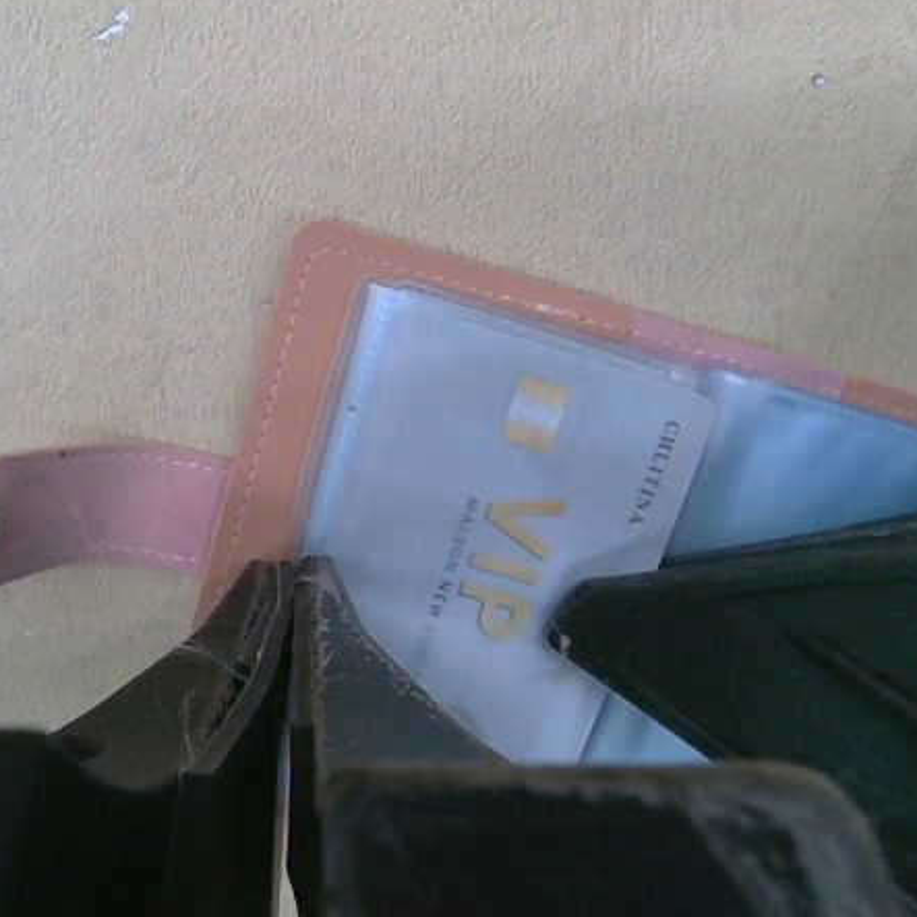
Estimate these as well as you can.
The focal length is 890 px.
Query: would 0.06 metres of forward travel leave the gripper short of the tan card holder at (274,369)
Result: No.
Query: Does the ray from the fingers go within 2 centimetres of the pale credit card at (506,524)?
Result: No.
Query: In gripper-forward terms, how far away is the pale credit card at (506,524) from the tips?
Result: 0.7 centimetres.
